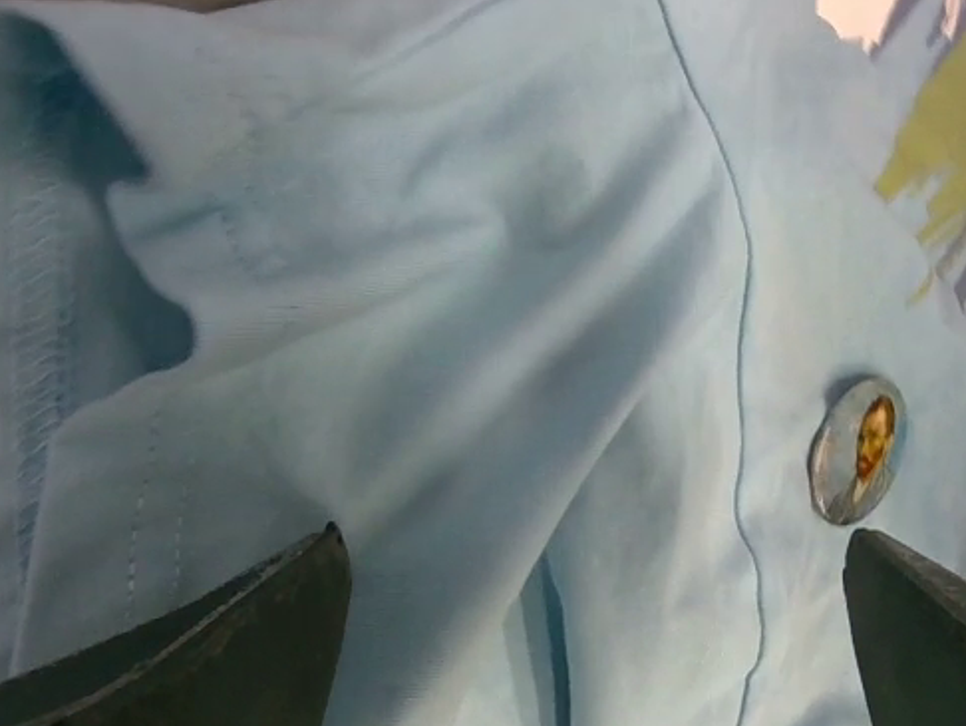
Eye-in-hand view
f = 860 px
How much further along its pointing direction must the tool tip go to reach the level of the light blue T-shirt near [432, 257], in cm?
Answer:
about 4.6 centimetres
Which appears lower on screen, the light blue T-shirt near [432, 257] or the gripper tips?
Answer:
the gripper tips
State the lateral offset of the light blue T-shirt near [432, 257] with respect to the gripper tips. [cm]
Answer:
left by 2.9 centimetres
